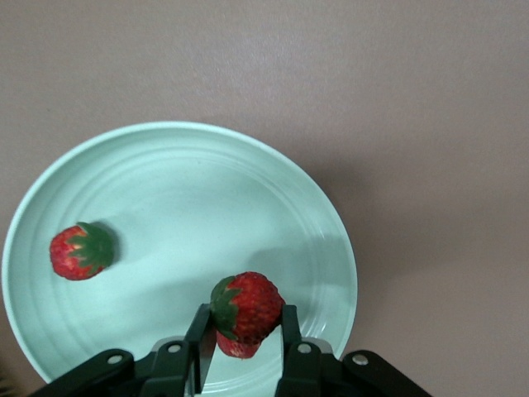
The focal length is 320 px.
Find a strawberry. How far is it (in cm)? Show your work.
Location: (81, 250)
Opposite edges: (69, 228), (93, 276)
Size in the image = √((93 − 69)² + (276 − 228)²) = 54 px
True size ≈ 2.9 cm
Depth = focal length × true size ÷ size in the image = 320 × 2.9 ÷ 54 = 17.2 cm
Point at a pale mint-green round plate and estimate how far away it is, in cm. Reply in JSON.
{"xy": [202, 204], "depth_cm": 19.2}
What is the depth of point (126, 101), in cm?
18.2
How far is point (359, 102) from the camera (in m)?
0.18
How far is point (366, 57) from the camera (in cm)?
17.8
